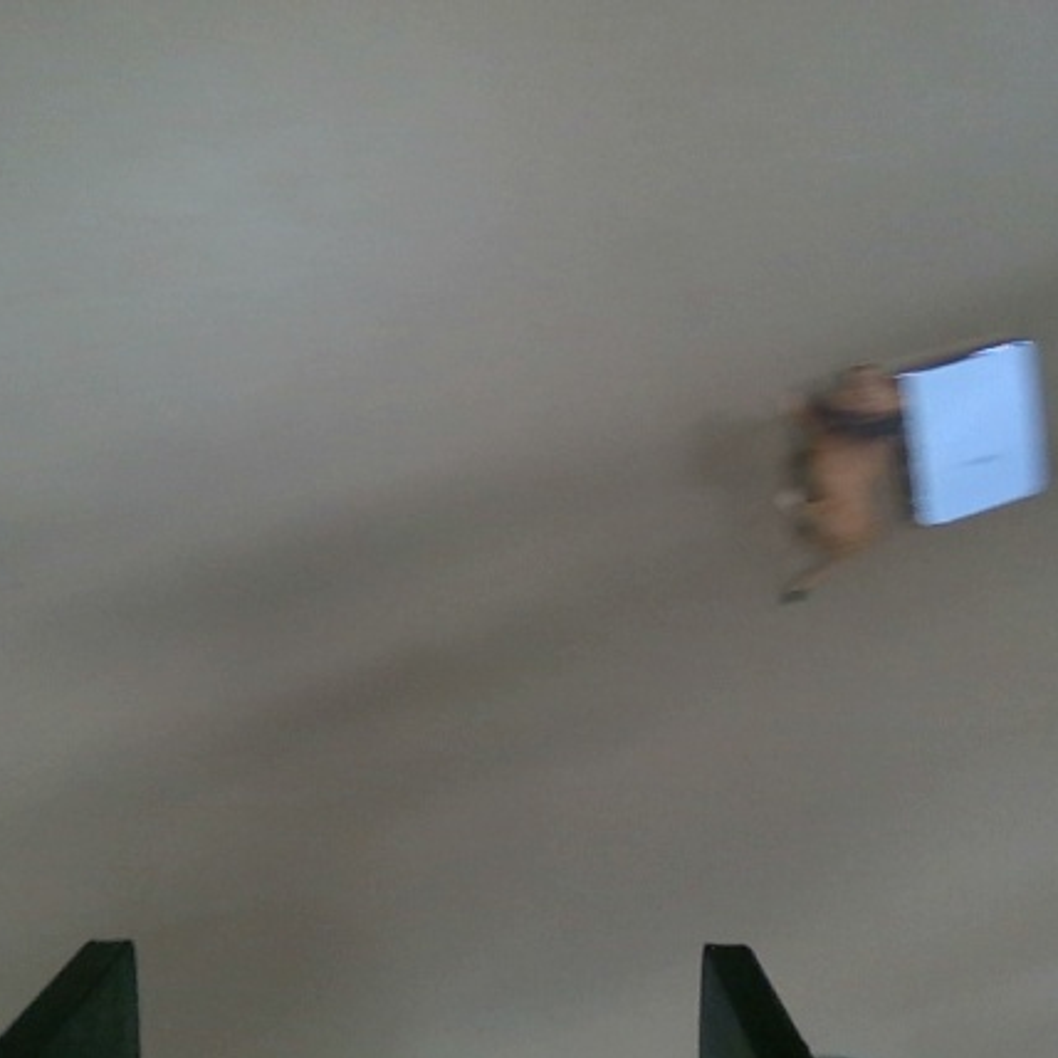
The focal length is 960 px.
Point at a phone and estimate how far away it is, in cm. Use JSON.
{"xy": [977, 433], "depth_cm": 51.2}
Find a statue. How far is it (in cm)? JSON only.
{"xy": [836, 468], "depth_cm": 49.0}
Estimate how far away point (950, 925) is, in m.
0.607
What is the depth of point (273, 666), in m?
0.476
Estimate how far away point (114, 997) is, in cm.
14.2
